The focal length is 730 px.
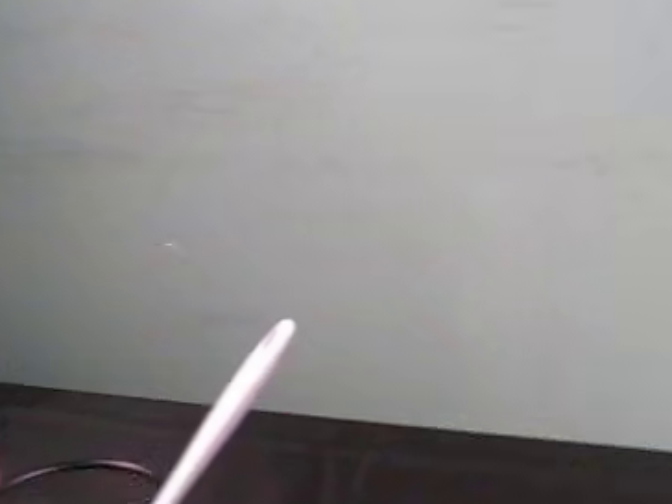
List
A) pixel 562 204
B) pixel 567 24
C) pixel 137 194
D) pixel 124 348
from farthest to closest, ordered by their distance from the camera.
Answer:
1. pixel 124 348
2. pixel 137 194
3. pixel 562 204
4. pixel 567 24

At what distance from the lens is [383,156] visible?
78.1 cm

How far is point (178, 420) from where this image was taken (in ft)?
1.74

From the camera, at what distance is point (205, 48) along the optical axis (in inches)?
30.77

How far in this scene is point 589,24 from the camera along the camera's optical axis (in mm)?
711

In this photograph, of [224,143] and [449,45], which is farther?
[224,143]

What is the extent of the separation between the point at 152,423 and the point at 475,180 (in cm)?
42.1

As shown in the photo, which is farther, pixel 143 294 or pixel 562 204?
pixel 143 294

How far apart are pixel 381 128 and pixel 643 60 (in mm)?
245

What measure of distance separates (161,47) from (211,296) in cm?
28.6

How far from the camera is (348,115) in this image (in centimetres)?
77.6

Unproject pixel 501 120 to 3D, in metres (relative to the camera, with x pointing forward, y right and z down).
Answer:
(0.750, 0.160, -0.127)

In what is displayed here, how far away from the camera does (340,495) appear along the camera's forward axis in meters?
0.45

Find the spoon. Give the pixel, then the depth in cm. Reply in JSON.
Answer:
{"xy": [216, 434], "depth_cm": 27.2}

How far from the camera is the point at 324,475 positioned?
469mm

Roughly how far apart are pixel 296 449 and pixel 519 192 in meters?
0.40

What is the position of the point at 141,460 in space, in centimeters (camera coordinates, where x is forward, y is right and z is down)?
(48.3, -13.5, 14.5)

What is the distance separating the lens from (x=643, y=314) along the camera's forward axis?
77.9 centimetres
